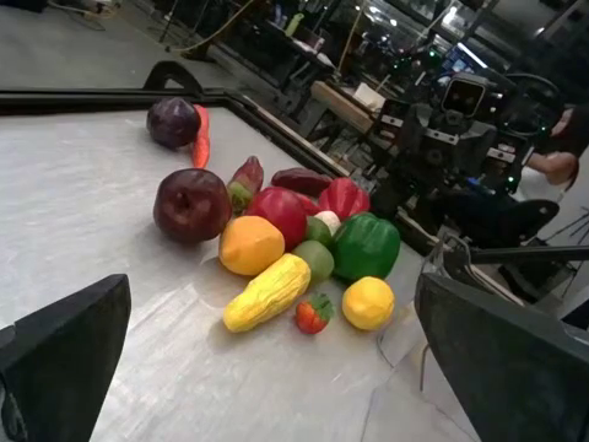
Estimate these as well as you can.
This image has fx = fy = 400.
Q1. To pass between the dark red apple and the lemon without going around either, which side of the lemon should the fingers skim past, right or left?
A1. Left.

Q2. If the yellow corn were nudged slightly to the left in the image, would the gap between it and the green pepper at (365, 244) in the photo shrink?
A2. No.

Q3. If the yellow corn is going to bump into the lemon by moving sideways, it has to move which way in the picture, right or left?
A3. Right.

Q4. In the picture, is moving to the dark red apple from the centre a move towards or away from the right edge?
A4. Away from.

